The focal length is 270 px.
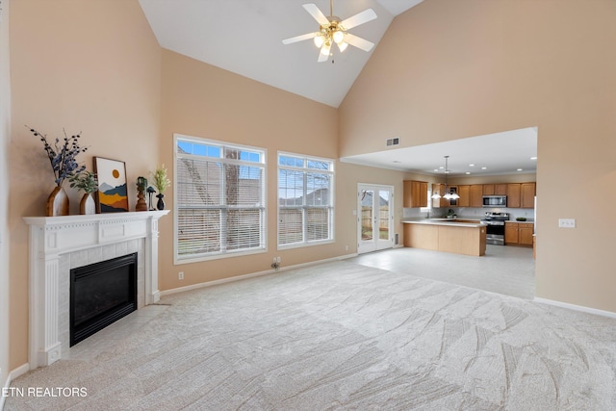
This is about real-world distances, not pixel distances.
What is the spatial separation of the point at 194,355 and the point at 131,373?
1.66ft

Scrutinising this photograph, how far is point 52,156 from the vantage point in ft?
8.12

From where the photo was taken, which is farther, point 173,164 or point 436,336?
point 173,164

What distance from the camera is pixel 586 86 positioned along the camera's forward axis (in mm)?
3531

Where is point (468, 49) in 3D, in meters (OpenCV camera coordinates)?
(2.72, -2.64, 4.56)

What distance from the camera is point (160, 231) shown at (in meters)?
4.18

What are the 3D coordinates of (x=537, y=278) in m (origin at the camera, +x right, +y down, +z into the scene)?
(3.40, 1.08, 3.98)

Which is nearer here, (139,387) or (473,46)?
(139,387)

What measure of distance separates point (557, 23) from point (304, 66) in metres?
3.93

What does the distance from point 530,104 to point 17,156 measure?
6084mm

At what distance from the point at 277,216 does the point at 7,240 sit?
12.7 feet

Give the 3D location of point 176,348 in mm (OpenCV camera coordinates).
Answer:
(-1306, 1426, 2676)

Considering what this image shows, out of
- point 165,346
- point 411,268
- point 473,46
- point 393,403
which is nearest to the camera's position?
point 393,403

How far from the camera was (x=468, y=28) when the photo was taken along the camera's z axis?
4.56 m

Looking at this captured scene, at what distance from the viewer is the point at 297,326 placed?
315 cm

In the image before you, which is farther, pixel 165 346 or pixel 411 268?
pixel 411 268

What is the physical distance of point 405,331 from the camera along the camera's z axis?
119 inches

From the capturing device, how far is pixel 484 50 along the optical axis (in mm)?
4387

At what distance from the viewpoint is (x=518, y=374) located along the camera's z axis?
2256mm

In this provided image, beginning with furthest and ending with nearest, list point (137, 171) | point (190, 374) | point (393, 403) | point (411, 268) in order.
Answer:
1. point (411, 268)
2. point (137, 171)
3. point (190, 374)
4. point (393, 403)

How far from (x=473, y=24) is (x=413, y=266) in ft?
15.7

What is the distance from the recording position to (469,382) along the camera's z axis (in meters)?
2.16

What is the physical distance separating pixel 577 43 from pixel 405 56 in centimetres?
257
